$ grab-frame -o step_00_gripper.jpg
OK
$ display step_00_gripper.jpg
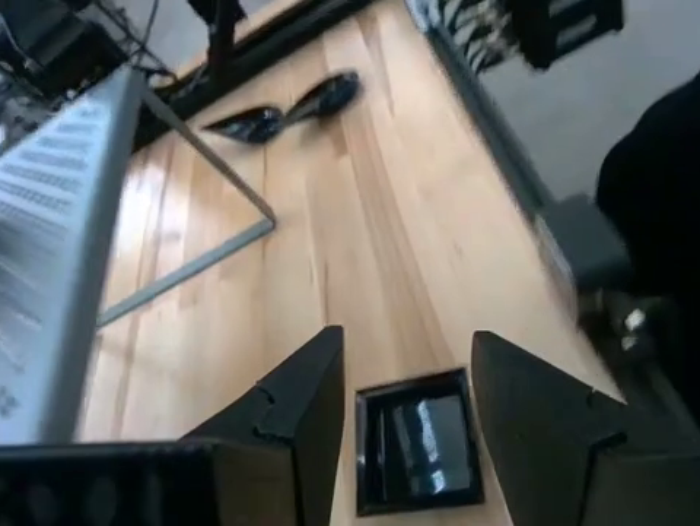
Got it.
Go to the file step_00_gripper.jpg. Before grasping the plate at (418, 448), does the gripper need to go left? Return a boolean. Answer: false
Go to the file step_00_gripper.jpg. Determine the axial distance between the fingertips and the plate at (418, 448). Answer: Approx. 8.9 centimetres.
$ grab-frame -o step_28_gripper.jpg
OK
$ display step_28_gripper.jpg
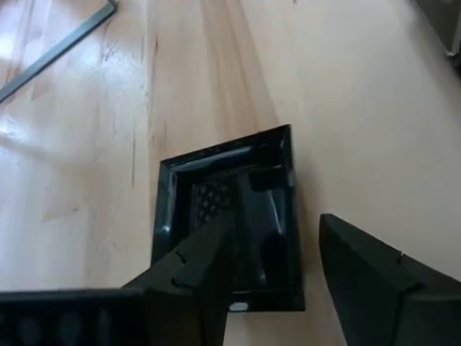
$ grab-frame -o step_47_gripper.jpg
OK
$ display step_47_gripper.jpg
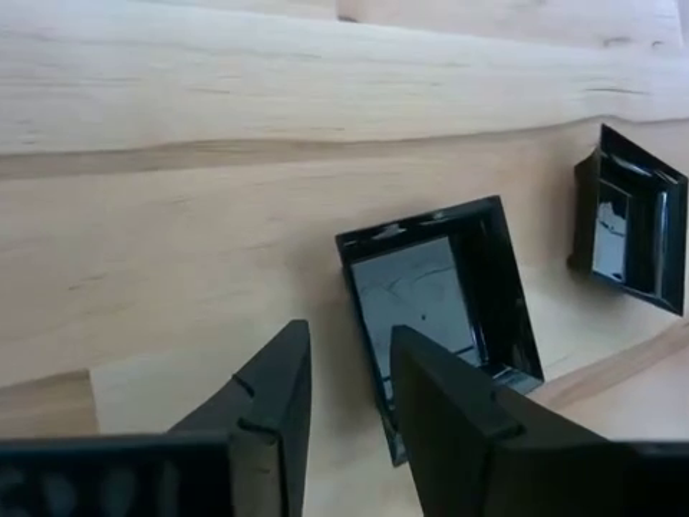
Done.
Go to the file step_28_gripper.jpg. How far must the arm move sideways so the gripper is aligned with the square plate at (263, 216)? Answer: Roughly 0.6 centimetres to the left for the square plate at (263, 216).
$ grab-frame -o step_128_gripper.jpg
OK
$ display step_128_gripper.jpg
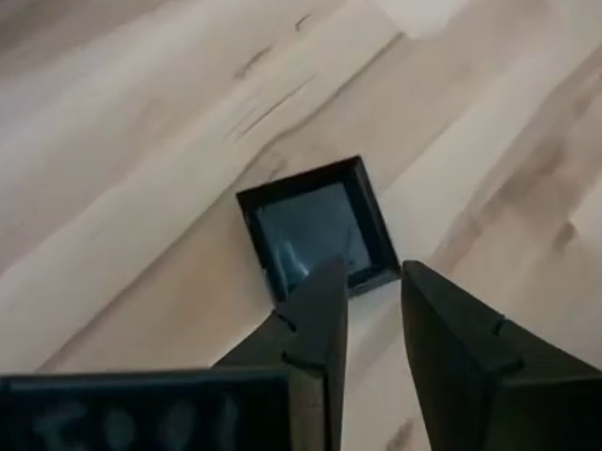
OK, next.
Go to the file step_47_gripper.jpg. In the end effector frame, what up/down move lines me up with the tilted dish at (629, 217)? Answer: 0.6 centimetres up in the tool frame.
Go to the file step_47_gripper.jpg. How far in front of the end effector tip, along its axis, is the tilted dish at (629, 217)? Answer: Around 9.9 centimetres to go.
